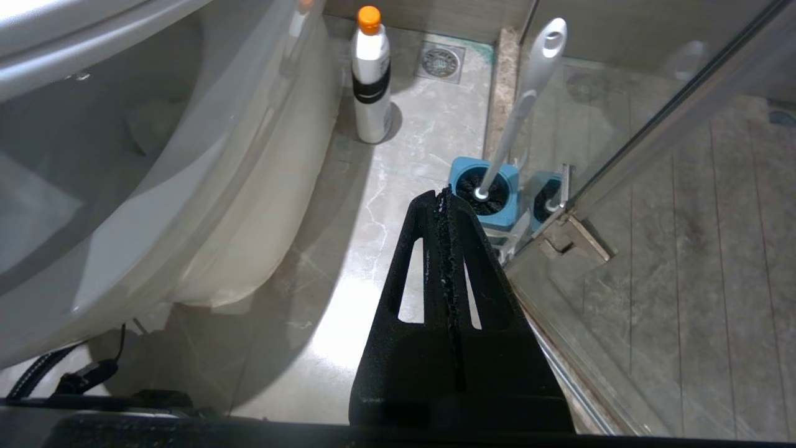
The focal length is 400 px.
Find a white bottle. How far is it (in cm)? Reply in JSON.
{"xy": [372, 74], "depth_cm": 53.0}
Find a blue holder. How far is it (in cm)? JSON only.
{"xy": [488, 193], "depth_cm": 51.0}
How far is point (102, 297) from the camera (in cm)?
24.6
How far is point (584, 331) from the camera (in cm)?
56.6
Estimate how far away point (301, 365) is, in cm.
57.1
